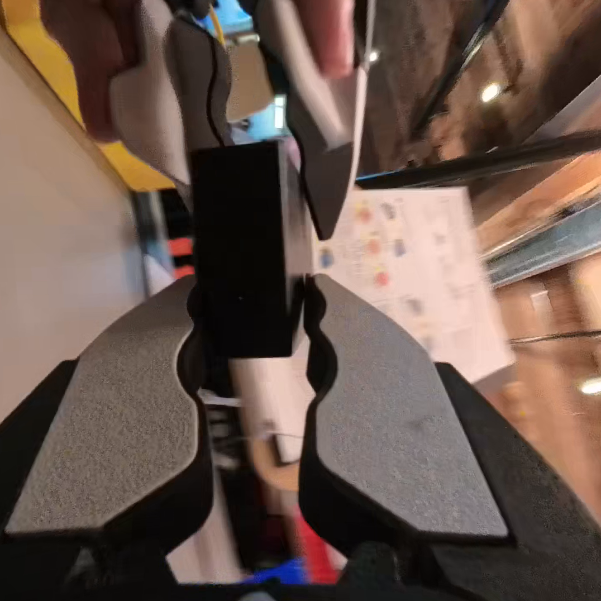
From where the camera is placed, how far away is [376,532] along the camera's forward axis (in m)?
0.067

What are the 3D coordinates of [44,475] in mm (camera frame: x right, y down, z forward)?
(-40, 27, 66)

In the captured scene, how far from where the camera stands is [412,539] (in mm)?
64

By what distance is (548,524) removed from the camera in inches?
2.65

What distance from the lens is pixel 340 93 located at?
0.145 m

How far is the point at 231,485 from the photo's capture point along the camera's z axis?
6.403 ft

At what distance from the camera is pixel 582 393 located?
14.131 feet

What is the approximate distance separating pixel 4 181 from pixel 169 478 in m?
0.238

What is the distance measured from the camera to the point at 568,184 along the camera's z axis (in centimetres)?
305.7

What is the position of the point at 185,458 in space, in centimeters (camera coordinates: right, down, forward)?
(-1.9, 2.5, 7.1)

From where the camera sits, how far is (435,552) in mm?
63

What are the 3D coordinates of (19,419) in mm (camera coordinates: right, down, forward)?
(-50, 21, 74)

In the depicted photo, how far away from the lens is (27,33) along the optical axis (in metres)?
0.271
